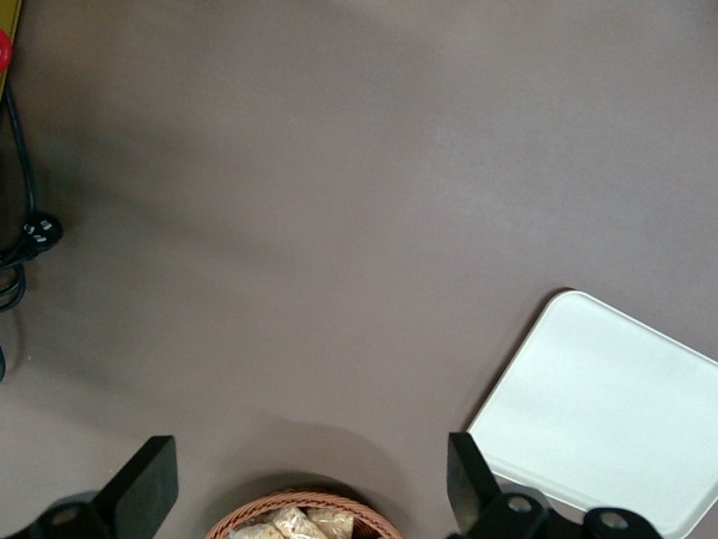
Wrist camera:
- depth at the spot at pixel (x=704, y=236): 51.7 cm
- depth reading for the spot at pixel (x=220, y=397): 55.5 cm
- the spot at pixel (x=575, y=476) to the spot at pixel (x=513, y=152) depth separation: 8.5 cm
